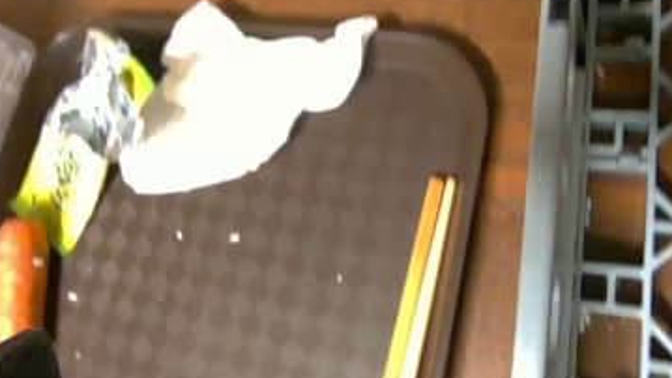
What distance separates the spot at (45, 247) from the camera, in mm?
approx. 368 mm
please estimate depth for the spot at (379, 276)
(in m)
approx. 0.298 m
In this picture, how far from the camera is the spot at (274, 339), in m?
approx. 0.313 m
